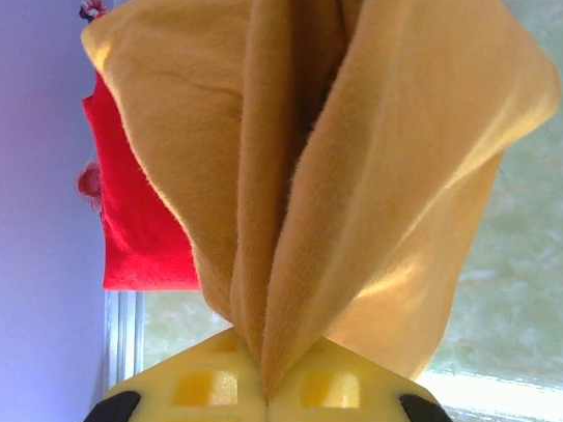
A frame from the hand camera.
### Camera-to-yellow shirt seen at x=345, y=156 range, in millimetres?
~73 mm.

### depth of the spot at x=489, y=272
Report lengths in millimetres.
~338 mm.

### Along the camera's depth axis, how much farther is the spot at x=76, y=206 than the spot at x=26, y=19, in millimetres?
~78 mm.

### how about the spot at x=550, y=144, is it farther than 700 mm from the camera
No.

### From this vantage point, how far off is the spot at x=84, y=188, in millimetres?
~401 mm.

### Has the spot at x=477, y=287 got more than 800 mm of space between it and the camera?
No.

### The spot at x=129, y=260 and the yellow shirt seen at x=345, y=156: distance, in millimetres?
~269 mm.

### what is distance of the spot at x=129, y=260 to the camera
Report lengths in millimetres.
~305 mm.

